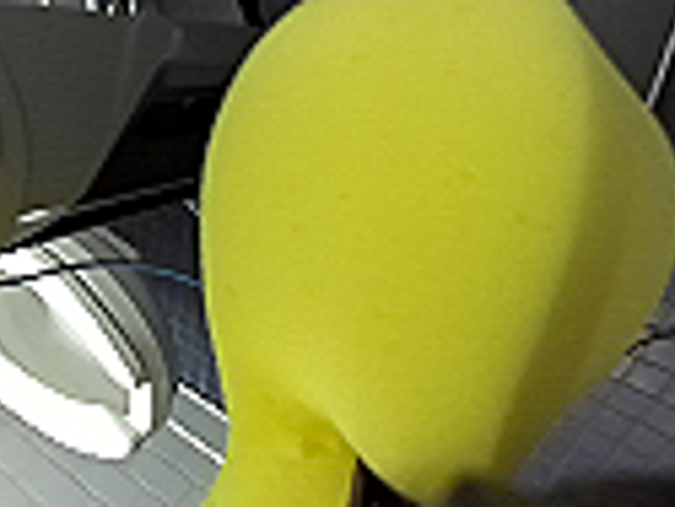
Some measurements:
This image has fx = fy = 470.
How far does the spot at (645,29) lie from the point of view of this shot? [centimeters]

35.6 centimeters.

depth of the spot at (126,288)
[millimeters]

650 millimeters.

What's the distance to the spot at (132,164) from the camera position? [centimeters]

19.9 centimeters.

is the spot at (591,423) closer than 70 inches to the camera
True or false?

True.

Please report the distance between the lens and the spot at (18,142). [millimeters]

132 millimeters.

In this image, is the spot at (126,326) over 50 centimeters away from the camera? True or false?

True.

